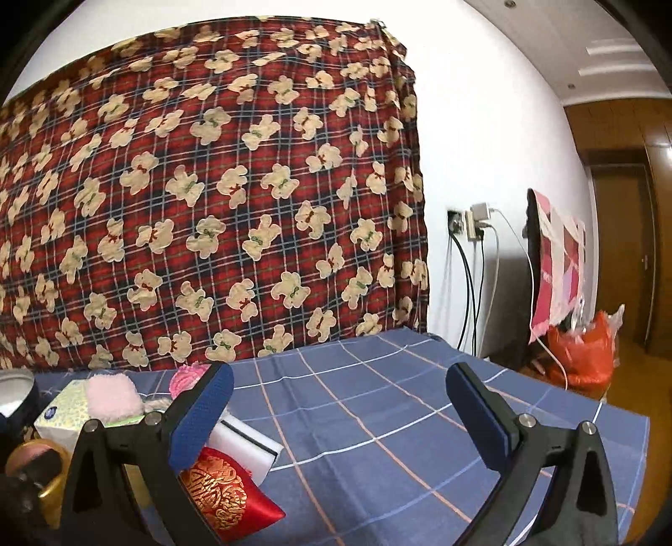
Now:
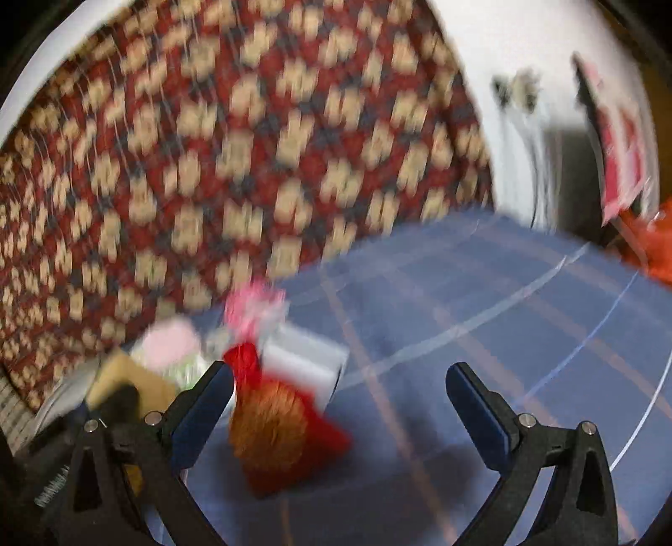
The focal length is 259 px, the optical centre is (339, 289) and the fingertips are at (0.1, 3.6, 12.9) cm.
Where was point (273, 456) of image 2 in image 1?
[216, 516]
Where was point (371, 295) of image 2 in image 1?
[302, 394]
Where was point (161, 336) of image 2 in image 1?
[106, 381]
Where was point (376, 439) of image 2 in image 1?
[302, 516]
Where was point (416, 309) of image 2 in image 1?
[342, 412]
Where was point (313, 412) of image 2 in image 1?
[252, 486]
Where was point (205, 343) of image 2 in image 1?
[144, 404]
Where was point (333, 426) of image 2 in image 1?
[268, 500]
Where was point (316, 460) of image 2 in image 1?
[252, 525]
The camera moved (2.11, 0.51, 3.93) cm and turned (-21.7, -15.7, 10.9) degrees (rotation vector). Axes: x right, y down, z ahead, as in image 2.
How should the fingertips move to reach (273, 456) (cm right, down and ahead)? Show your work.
In image 1: (216, 516)
Lens distortion: too large to triangulate
Depth ~ 13.2 cm
Right of the camera ~ -4.1 cm
Down from the camera ~ 10.3 cm
From the fingertips = (right, down, depth) - fingertips = (-4.1, 10.3, 13.2) - (0.1, 3.6, 12.9) = (-4.2, 6.7, 0.3) cm
Between the fingers? no
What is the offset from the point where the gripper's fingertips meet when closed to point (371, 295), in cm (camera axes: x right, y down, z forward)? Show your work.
In image 1: (302, 394)
Lens distortion: too large to triangulate
Depth ~ 32.5 cm
Right of the camera = (x - centre x) * depth / focal length = (371 - 339) * 32.5 / 259 = 4.0 cm
Down from the camera = (y - centre y) * depth / focal length = (295 - 289) * 32.5 / 259 = 0.8 cm
From the fingertips = (right, down, depth) - fingertips = (4.0, 0.8, 32.5) - (0.1, 3.6, 12.9) = (3.9, -2.8, 19.6) cm
Between the fingers? no
